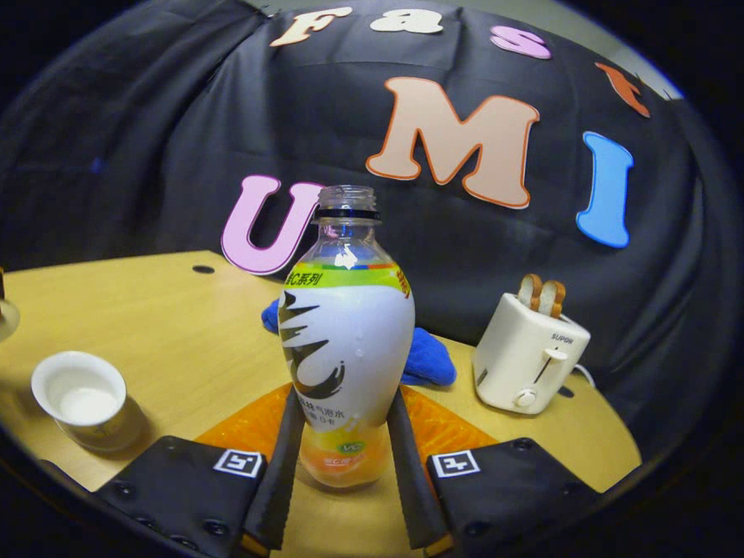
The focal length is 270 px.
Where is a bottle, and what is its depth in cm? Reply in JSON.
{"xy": [347, 305], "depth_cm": 10.6}
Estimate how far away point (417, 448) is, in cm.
7.7
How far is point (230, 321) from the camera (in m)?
0.42
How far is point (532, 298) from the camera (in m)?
0.38
